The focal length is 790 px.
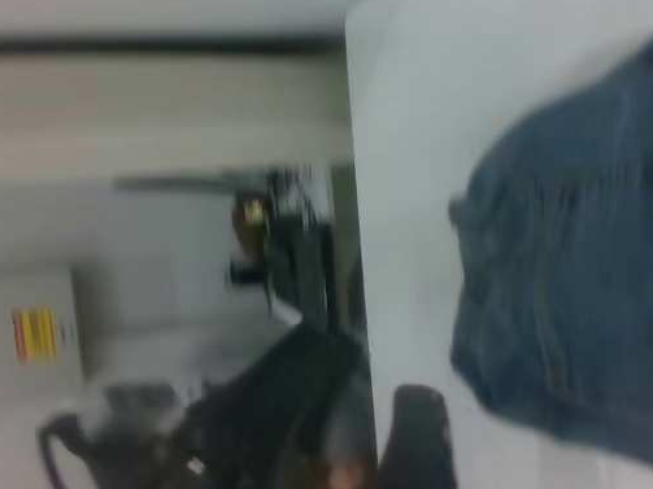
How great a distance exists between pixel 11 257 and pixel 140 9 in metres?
2.470

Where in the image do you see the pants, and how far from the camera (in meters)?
(618,287), 0.359 meters

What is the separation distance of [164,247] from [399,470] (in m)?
3.186

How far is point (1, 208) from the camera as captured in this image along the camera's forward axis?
302.2 centimetres

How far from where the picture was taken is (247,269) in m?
3.036

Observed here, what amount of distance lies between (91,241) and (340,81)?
233.6 centimetres

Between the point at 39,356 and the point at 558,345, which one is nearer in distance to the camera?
the point at 558,345

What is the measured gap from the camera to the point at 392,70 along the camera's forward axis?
2.542ft

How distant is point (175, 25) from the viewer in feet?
2.950

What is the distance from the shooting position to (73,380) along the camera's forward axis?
3107 millimetres

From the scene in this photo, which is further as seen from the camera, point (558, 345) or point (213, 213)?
point (213, 213)

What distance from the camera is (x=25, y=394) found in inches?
120.75

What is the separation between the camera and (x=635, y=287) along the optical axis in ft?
1.144

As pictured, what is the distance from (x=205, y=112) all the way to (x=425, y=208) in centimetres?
35.4

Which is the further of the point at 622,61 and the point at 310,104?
the point at 310,104

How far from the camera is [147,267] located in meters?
3.212

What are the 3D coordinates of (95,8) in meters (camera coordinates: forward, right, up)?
(0.819, -0.238, 0.244)

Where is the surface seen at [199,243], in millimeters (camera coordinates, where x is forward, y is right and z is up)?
(3244, -521, 6)
